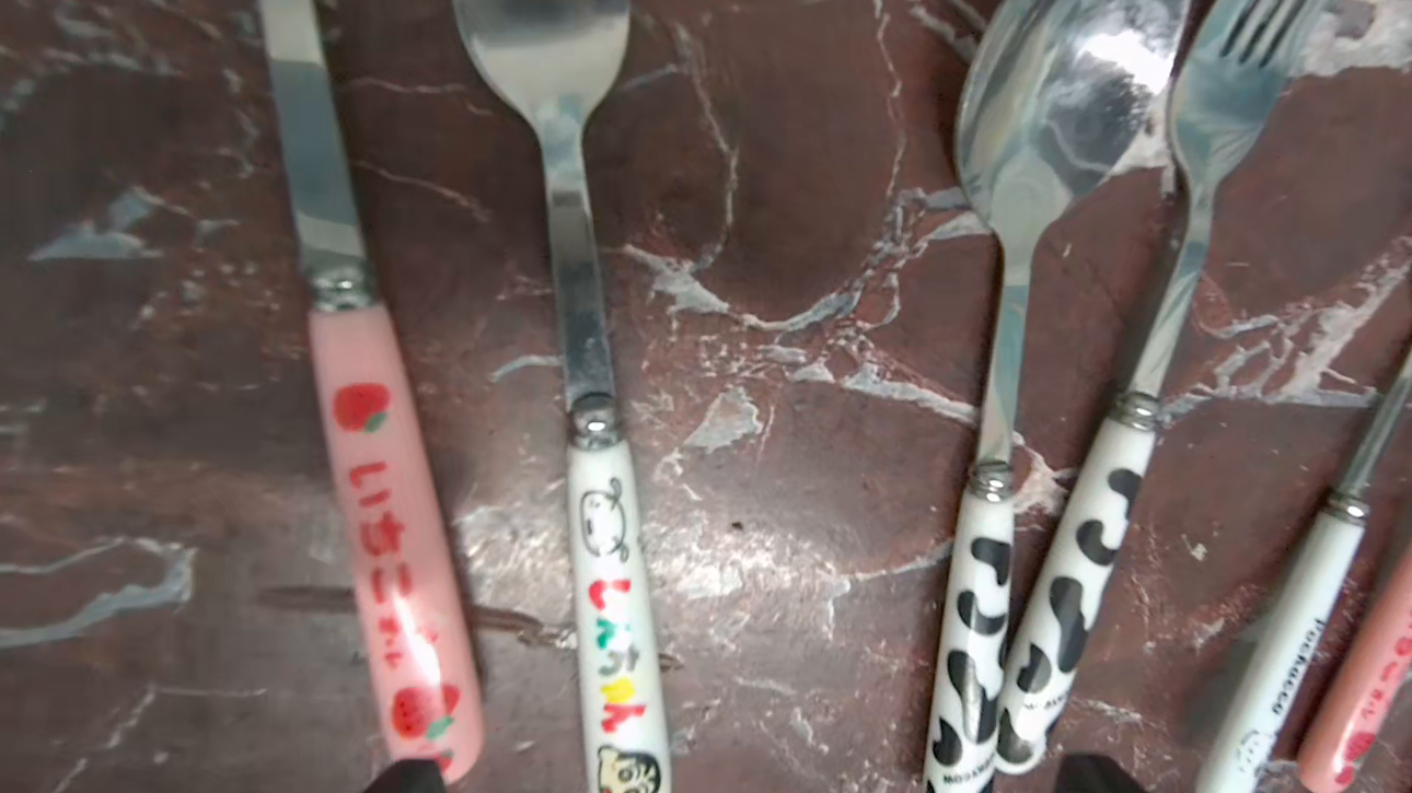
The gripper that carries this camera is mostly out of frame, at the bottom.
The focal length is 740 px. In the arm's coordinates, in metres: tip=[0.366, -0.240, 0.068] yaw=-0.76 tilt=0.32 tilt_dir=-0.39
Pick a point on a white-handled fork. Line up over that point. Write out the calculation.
White-handled fork: pixel (621, 648)
Going straight down, the gripper lands at: (671, 564)
Error right in the picture: about -0.011 m
Error up in the picture: about -0.007 m
Picture right, in the arm's axes = (cos(yaw), sin(yaw)) = (cos(-0.76), sin(-0.76)) = (0.725, -0.689)
Picture up, in the arm's axes = (-sin(yaw), cos(yaw)) = (0.689, 0.725)
Move = error right * picture right + error up * picture up = -0.011 * (0.725, -0.689) + (-0.007) * (0.689, 0.725) = (-0.013, 0.003) m
Target = tip + move = (0.366, -0.240) + (-0.013, 0.003) = (0.353, -0.237) m
Distance to move = sqrt((-0.013)^2 + 0.003^2) = 0.013 m
Lined up to begin with (within 0.02 m)? 0.013 < 0.02, so yes
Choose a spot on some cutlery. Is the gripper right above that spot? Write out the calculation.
Cutlery: pixel (1063, 93)
Going straight down, the gripper lands at: (671, 564)
Error right in the picture: about 0.061 m
Error up in the picture: about 0.078 m
Picture right, in the arm's axes = (cos(yaw), sin(yaw)) = (cos(-0.76), sin(-0.76)) = (0.725, -0.689)
Picture up, in the arm's axes = (-sin(yaw), cos(yaw)) = (0.689, 0.725)
Move = error right * picture right + error up * picture up = 0.061 * (0.725, -0.689) + 0.078 * (0.689, 0.725) = (0.098, 0.015) m
Target = tip + move = (0.366, -0.240) + (0.098, 0.015) = (0.464, -0.225) m
Distance to move = sqrt(0.098^2 + 0.015^2) = 0.099 m
Lined up (within 0.02 m)? 0.099 >= 0.02, so no
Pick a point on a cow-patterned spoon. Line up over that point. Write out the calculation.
Cow-patterned spoon: pixel (961, 695)
Going straight down, the gripper lands at: (671, 564)
Error right in the picture: about 0.058 m
Error up in the picture: about -0.033 m
Picture right, in the arm's axes = (cos(yaw), sin(yaw)) = (cos(-0.76), sin(-0.76)) = (0.725, -0.689)
Picture up, in the arm's axes = (-sin(yaw), cos(yaw)) = (0.689, 0.725)
Move = error right * picture right + error up * picture up = 0.058 * (0.725, -0.689) + (-0.033) * (0.689, 0.725) = (0.019, -0.064) m
Target = tip + move = (0.366, -0.240) + (0.019, -0.064) = (0.385, -0.304) m
Distance to move = sqrt(0.019^2 + (-0.064)^2) = 0.067 m
Lined up to begin with (within 0.02 m)? 0.067 >= 0.02, so no
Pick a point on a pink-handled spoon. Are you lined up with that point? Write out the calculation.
Pink-handled spoon: pixel (393, 558)
Going straight down, the gripper lands at: (671, 564)
Error right in the picture: about -0.044 m
Error up in the picture: about 0.017 m
Picture right, in the arm's axes = (cos(yaw), sin(yaw)) = (cos(-0.76), sin(-0.76)) = (0.725, -0.689)
Picture up, in the arm's axes = (-sin(yaw), cos(yaw)) = (0.689, 0.725)
Move = error right * picture right + error up * picture up = -0.044 * (0.725, -0.689) + 0.017 * (0.689, 0.725) = (-0.020, 0.043) m
Target = tip + move = (0.366, -0.240) + (-0.020, 0.043) = (0.346, -0.197) m
Distance to move = sqrt((-0.020)^2 + 0.043^2) = 0.047 m
Lined up (within 0.02 m)? 0.047 >= 0.02, so no
